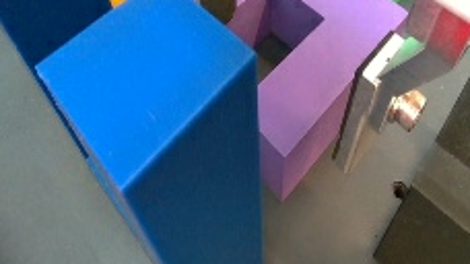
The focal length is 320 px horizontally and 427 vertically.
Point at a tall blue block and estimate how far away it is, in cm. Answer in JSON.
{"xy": [159, 95], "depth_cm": 5.6}
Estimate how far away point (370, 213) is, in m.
0.155
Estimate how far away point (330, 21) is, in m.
0.171
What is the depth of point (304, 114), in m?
0.144
